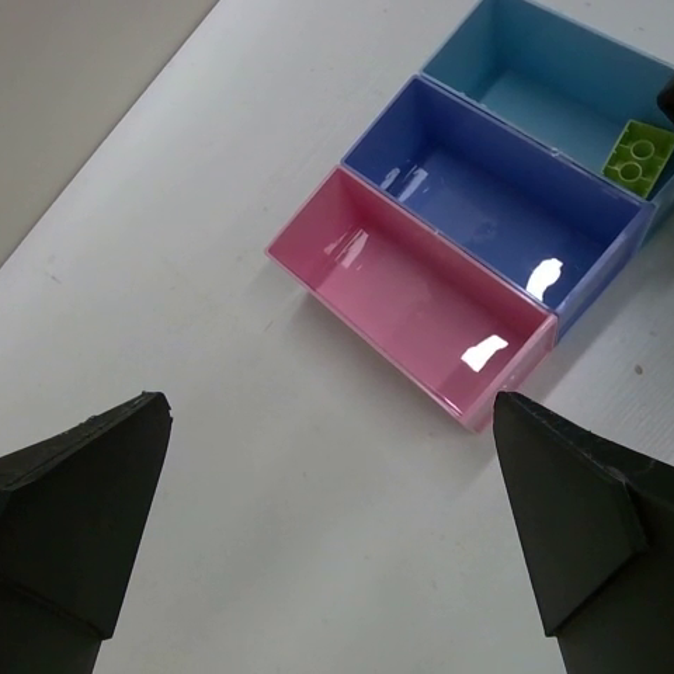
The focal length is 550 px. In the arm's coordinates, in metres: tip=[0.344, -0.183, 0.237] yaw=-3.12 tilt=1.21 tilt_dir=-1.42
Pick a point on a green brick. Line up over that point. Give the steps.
Green brick: pixel (642, 153)
Where the gripper would land: (456, 467)
Gap right in the image: about 0.133 m
Gap up in the image: about 0.186 m
Image right, in the arm's axes = (cos(yaw), sin(yaw)) = (cos(-3.12), sin(-3.12)) = (-1.000, -0.022)
Image up, in the arm's axes = (-sin(yaw), cos(yaw)) = (0.022, -1.000)
Move = gap right * image right + gap up * image up = 0.133 * (-1.000, -0.022) + 0.186 * (0.022, -1.000) = (-0.129, -0.189) m
New position = tip + move = (0.344, -0.183) + (-0.129, -0.189) = (0.215, -0.372) m
Length of the move = sqrt((-0.129)^2 + (-0.189)^2) = 0.229 m
Already lined up (within 0.02 m)? 0.229 >= 0.02, so no
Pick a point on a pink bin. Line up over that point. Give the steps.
Pink bin: pixel (443, 316)
Where the gripper would land: (456, 467)
Gap right in the image: about -0.001 m
Gap up in the image: about 0.100 m
Image right, in the arm's axes = (cos(yaw), sin(yaw)) = (cos(-3.12), sin(-3.12)) = (-1.000, -0.022)
Image up, in the arm's axes = (-sin(yaw), cos(yaw)) = (0.022, -1.000)
Move = gap right * image right + gap up * image up = -0.001 * (-1.000, -0.022) + 0.100 * (0.022, -1.000) = (0.003, -0.100) m
New position = tip + move = (0.344, -0.183) + (0.003, -0.100) = (0.347, -0.283) m
Length of the move = sqrt(0.003^2 + (-0.100)^2) = 0.100 m
Already lined up (within 0.02 m)? 0.100 >= 0.02, so no
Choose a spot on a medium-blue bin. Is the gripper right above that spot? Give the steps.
Medium-blue bin: pixel (548, 223)
Where the gripper would land: (456, 467)
Gap right in the image: about 0.073 m
Gap up in the image: about 0.154 m
Image right, in the arm's axes = (cos(yaw), sin(yaw)) = (cos(-3.12), sin(-3.12)) = (-1.000, -0.022)
Image up, in the arm's axes = (-sin(yaw), cos(yaw)) = (0.022, -1.000)
Move = gap right * image right + gap up * image up = 0.073 * (-1.000, -0.022) + 0.154 * (0.022, -1.000) = (-0.070, -0.156) m
New position = tip + move = (0.344, -0.183) + (-0.070, -0.156) = (0.274, -0.339) m
Length of the move = sqrt((-0.070)^2 + (-0.156)^2) = 0.171 m
Lined up (within 0.02 m)? 0.171 >= 0.02, so no
